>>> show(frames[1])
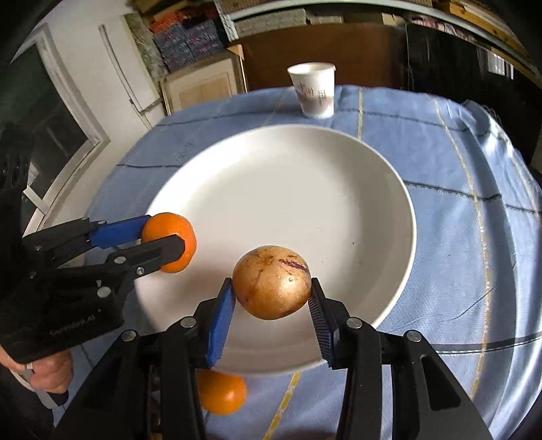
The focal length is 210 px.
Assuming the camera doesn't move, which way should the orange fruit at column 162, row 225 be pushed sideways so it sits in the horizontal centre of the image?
right

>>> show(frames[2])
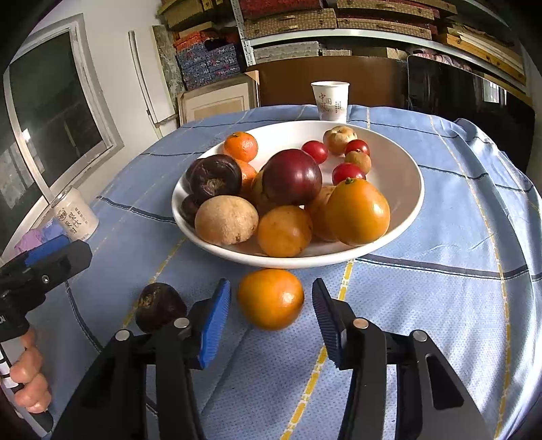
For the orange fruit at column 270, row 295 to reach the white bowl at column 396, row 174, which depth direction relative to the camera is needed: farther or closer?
farther

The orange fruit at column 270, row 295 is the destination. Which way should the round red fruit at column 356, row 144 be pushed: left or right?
left

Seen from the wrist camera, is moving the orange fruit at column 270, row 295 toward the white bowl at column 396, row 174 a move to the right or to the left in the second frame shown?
right

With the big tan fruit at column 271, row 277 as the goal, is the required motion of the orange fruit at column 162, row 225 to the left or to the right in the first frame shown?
right

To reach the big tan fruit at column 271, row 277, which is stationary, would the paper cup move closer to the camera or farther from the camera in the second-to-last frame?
closer

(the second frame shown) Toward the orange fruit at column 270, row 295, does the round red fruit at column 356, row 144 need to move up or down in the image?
down

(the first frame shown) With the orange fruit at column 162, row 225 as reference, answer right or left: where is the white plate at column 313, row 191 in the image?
right

